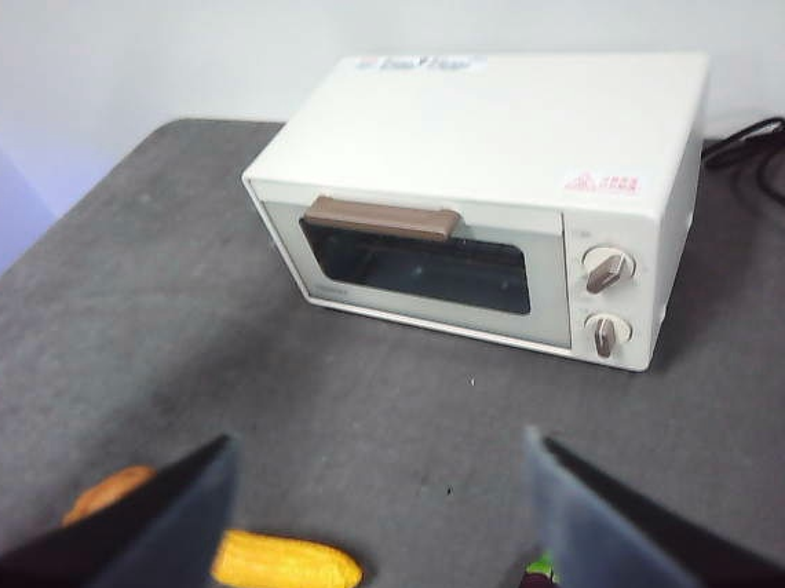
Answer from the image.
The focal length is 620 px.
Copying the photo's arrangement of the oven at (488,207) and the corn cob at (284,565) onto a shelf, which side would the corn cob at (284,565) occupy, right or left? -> left
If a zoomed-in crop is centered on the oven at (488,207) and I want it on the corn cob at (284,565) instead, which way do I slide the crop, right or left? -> left
